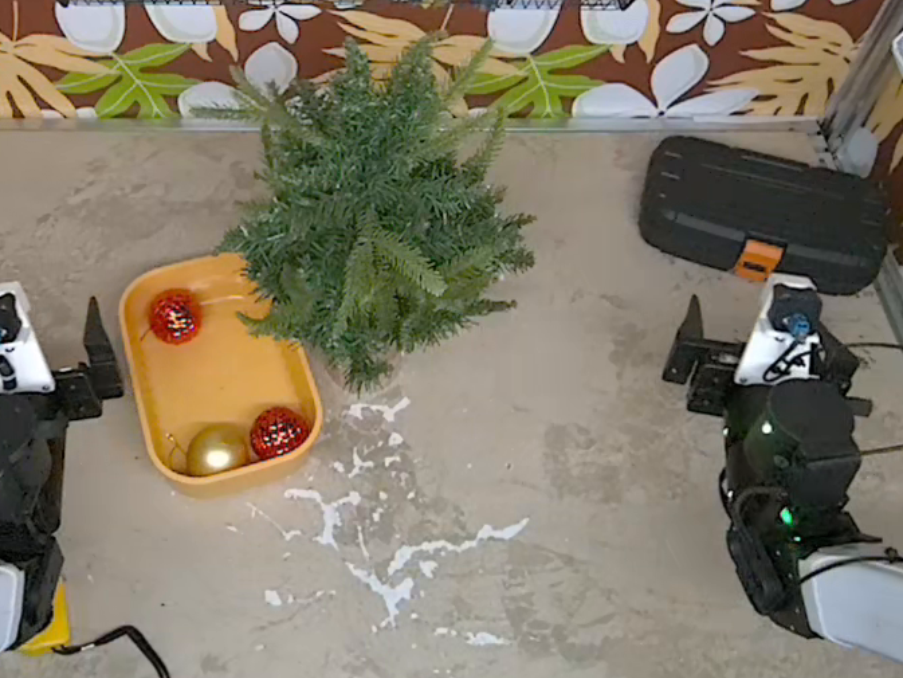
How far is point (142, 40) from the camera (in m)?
1.166
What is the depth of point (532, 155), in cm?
120.4
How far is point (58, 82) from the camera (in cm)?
122.9
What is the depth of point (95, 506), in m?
0.930
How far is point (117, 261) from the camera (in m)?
1.106
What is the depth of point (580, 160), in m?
1.201
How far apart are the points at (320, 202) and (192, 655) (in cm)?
40.4
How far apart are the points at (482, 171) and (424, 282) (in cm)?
19.1
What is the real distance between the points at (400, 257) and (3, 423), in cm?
30.6
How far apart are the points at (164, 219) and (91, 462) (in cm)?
30.7
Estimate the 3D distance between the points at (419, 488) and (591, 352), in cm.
24.8
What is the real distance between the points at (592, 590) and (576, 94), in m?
0.621
